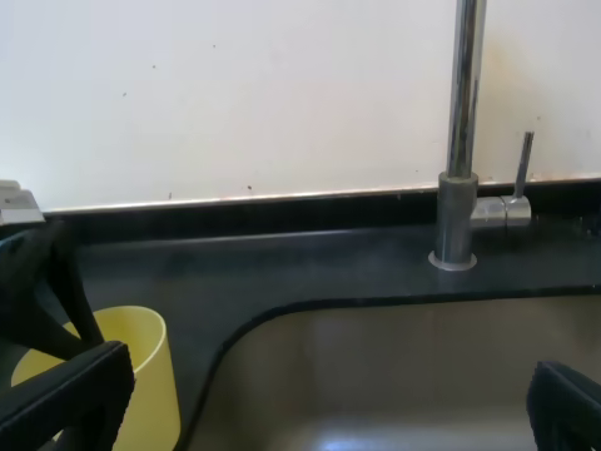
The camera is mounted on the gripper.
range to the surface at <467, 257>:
40.5 cm
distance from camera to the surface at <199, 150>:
49.4 cm
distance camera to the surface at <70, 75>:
46.8 cm
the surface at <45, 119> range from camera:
49.0 cm
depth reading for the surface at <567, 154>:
46.9 cm
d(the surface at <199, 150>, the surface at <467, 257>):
32.5 cm
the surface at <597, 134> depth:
45.7 cm
